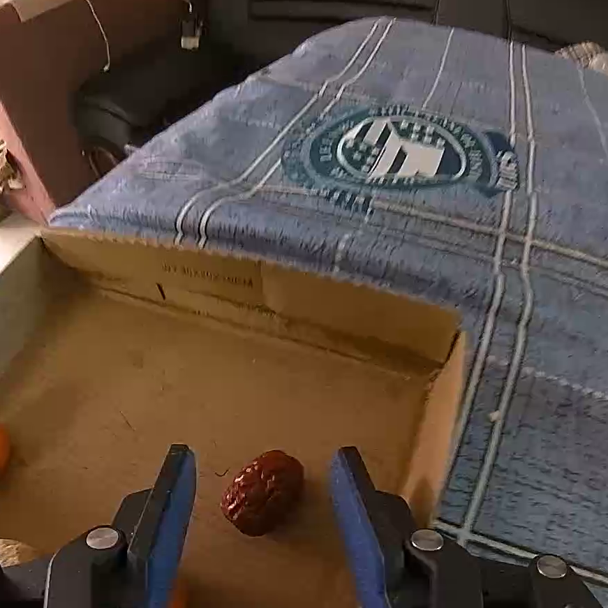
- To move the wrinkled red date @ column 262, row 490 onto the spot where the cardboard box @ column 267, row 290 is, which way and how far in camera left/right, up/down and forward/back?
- 0.2 cm right, 6.6 cm up, 3.1 cm forward.
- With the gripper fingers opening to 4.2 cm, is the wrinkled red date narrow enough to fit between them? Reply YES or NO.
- YES.
